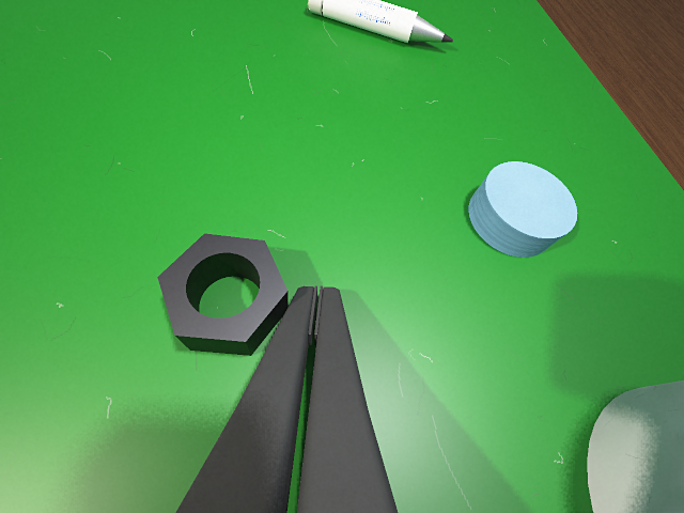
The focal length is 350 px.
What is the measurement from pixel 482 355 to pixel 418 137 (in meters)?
0.123

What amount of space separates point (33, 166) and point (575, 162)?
28.1 cm

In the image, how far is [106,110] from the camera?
0.178m

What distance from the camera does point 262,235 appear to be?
15.6 cm

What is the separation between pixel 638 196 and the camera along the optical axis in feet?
0.661

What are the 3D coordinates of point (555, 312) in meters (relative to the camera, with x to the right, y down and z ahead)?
(0.096, 0.025, 0.158)

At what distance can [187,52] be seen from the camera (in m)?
0.207

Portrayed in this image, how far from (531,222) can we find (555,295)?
0.118ft

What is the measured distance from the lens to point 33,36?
196mm

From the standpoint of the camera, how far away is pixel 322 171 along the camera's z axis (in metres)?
0.179

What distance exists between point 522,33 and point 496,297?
0.231m

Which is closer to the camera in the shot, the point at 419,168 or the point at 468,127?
the point at 419,168

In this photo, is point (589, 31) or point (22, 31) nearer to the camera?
point (22, 31)

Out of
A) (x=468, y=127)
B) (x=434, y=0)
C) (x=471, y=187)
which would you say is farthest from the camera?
(x=434, y=0)

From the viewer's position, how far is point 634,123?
163.6cm

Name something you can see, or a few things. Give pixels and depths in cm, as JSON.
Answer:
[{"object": "nut", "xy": [210, 269], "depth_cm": 13.4}, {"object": "cap", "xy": [522, 210], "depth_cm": 16.0}, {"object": "marker", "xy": [379, 19], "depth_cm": 23.0}]

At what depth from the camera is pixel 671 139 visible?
1.617 metres

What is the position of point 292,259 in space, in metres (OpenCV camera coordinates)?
(-0.022, 0.001, 0.153)
